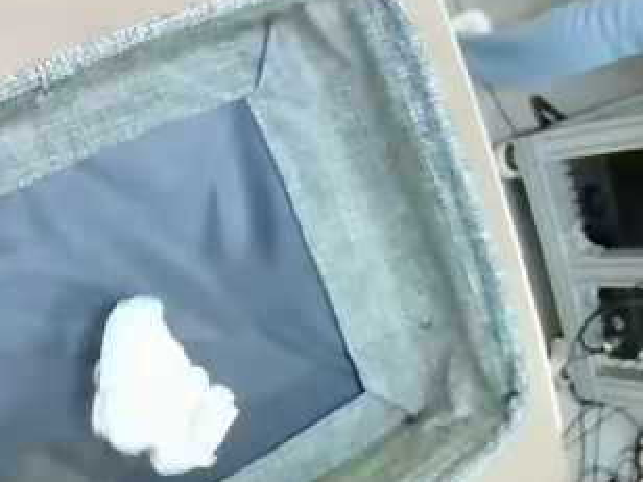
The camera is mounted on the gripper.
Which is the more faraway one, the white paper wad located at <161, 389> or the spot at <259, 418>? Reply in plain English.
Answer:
Of the white paper wad located at <161, 389> and the spot at <259, 418>, the more distant from the viewpoint is the spot at <259, 418>.
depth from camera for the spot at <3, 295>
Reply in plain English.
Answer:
The distance between the camera and the spot at <3, 295> comes out to 29.3 cm.
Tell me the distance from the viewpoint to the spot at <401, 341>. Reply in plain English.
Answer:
The distance from the camera to the spot at <401, 341> is 38.6 cm.
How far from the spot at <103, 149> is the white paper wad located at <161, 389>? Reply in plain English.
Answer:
The actual distance between the white paper wad located at <161, 389> and the spot at <103, 149> is close to 10.7 cm.
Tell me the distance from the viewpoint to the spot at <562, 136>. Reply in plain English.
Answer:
The spot at <562, 136> sits 155.5 cm from the camera.
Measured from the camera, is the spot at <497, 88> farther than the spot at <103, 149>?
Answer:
yep
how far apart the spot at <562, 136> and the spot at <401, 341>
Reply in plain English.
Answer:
A string stretched from the spot at <562, 136> to the spot at <401, 341> would measure 129.0 cm.
